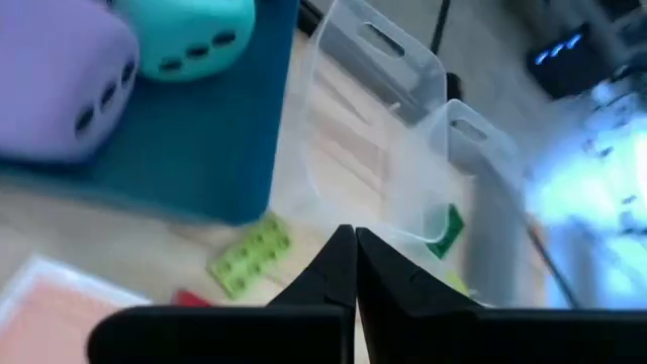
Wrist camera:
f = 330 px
Point [473, 205] and point [587, 75]: which of them is farther from the lens? Tell me briefly.
=> Looks like point [587, 75].
Not the pixel distance, the real one: how far is point [470, 46] from point [473, 205]? Tell me briefly.
=> Approximately 2446 mm.
Point [86, 154] is less than 90 mm from camera, true?
=> no
What's the depth to point [551, 103]? Tell me briefly.
=> Looks like 3072 mm.
Which of point [470, 46] and point [71, 179] is the camera farther from? Tell me briefly.
=> Point [470, 46] lies farther out.
What distance is point [214, 115] from the camera at? Tell me briefly.
=> About 270 mm.
Checking: how far is point [86, 154] from point [71, 179]? Tell me briefly.
=> roughly 20 mm
Point [587, 75] and point [551, 103]: distance? Tell me briefly.
=> Roughly 339 mm in a straight line.
